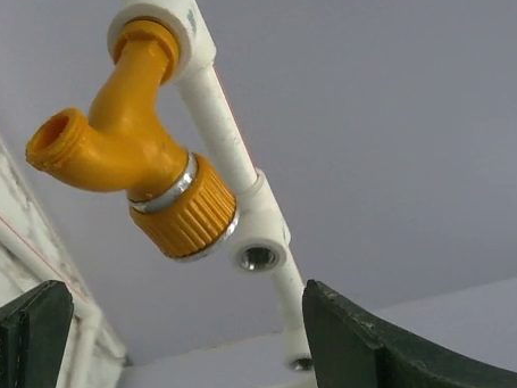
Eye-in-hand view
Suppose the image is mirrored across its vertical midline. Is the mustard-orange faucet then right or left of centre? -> right
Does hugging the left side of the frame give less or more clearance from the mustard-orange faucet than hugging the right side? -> less
